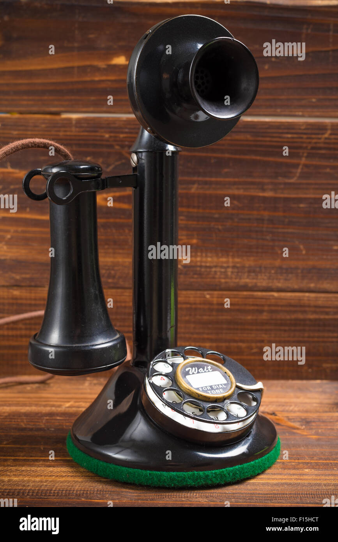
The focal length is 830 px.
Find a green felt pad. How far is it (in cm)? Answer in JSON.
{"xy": [172, 475], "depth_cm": 49.6}
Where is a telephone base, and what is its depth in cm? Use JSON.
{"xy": [156, 447], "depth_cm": 50.1}
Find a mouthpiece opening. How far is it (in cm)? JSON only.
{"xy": [224, 78], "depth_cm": 49.3}
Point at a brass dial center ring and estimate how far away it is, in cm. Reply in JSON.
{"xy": [204, 379], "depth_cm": 53.1}
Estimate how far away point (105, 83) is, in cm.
69.8
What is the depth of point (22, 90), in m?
0.695
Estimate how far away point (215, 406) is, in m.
0.515
